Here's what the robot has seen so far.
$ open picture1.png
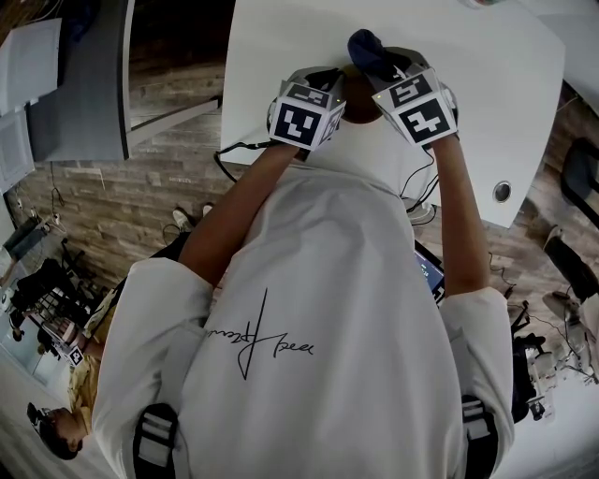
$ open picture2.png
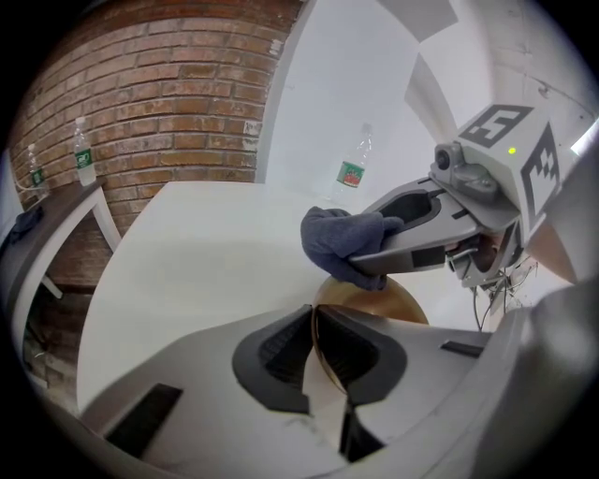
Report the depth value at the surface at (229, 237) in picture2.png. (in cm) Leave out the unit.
18.3

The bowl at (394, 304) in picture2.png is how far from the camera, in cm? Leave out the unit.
12.5

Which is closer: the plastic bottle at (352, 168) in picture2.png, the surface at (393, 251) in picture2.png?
surface at (393, 251) in picture2.png

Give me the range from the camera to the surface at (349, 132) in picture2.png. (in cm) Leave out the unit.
35.8

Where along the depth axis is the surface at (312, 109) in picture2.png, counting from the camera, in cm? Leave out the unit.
28.4

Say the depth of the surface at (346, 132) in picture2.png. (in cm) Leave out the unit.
35.5

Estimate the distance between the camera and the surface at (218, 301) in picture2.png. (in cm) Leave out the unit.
11.6

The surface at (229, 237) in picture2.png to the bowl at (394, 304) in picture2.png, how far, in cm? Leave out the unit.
22.0

